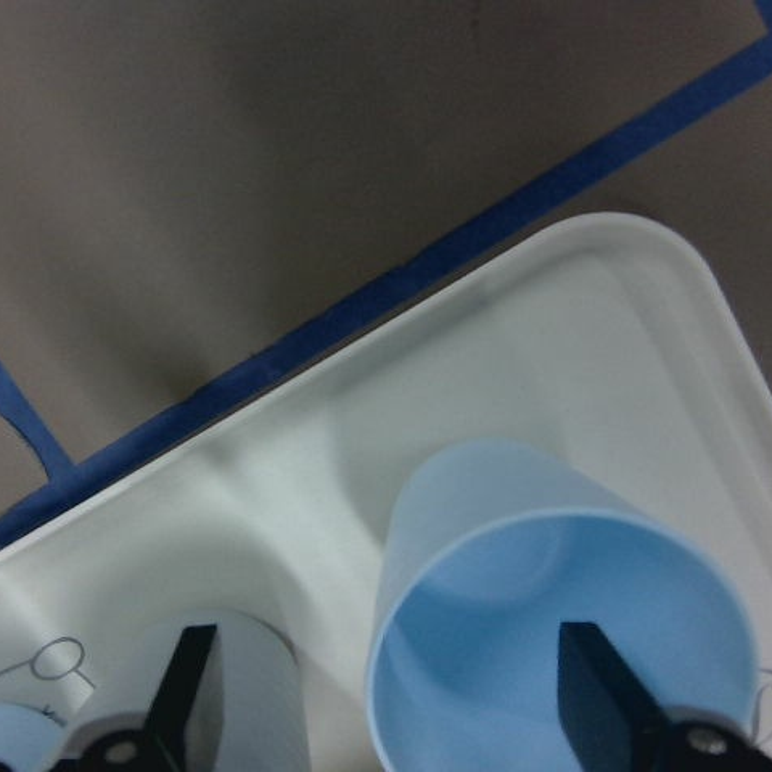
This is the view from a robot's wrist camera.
| lateral correction for the cup at pixel [509, 547] | Right |
| sensor-to-cup at pixel [509, 547] distance | 8.8 inches |
| the cup at pixel [509, 547] up/down from approach axis (gripper frame) | Up by 0.1 inches |
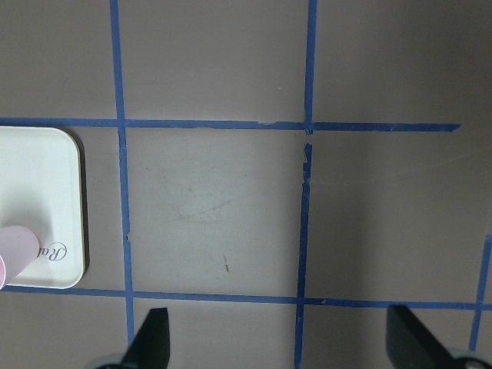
| lateral correction for the cup at pixel [19, 244] | Left |
| sensor-to-cup at pixel [19, 244] distance | 17.8 inches |
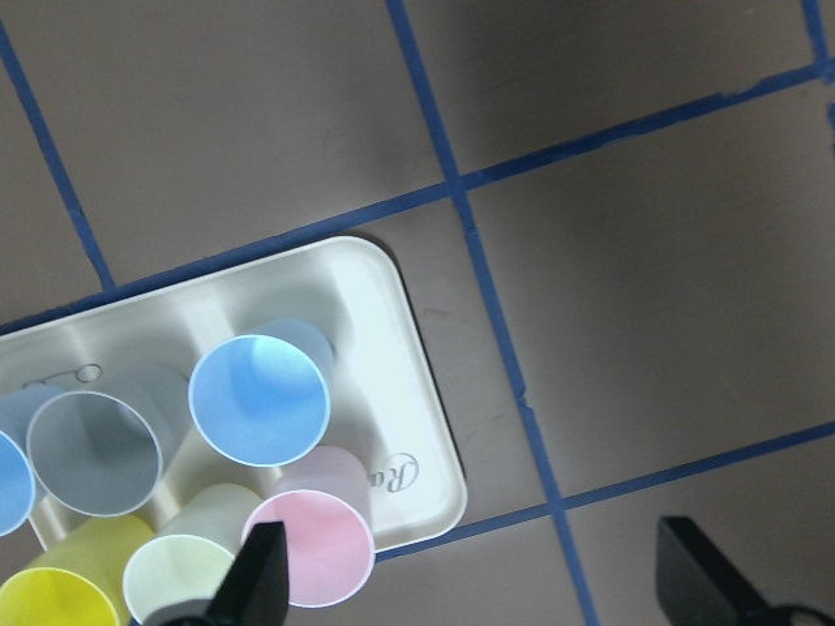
| lateral correction for the IKEA cup at pixel [326, 492] | Left |
| sensor-to-IKEA cup at pixel [326, 492] distance | 13.5 inches |
